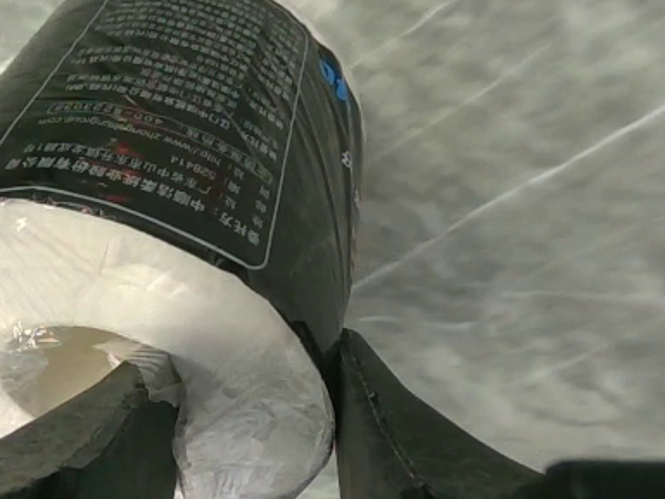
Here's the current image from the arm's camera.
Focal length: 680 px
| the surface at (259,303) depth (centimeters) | 11 |
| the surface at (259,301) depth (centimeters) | 11 |
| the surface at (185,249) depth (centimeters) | 10 |
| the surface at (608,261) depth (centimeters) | 28 |
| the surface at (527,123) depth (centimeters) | 26 |
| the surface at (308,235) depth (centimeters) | 13 |
